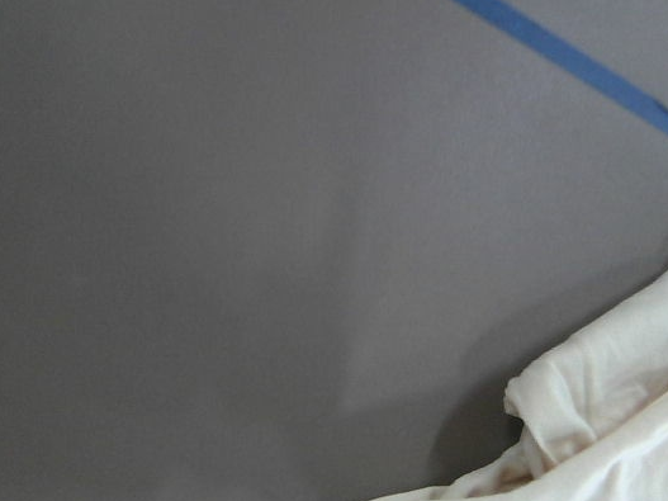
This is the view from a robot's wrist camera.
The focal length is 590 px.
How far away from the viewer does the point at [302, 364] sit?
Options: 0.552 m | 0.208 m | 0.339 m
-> 0.208 m
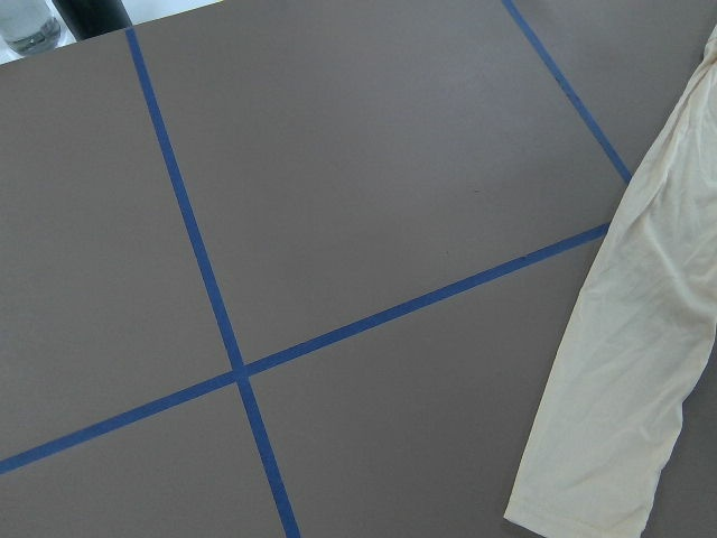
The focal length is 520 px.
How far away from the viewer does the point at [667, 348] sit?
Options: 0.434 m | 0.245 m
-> 0.434 m
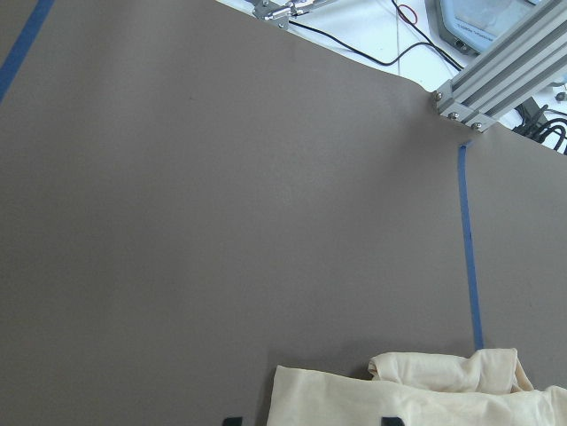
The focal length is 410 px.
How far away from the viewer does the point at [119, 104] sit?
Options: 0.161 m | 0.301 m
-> 0.301 m
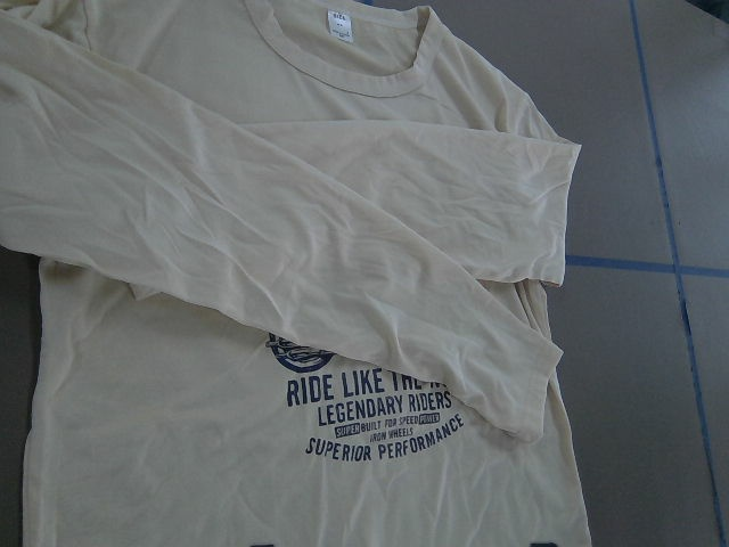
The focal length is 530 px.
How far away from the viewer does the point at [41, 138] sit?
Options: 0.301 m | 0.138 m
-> 0.301 m
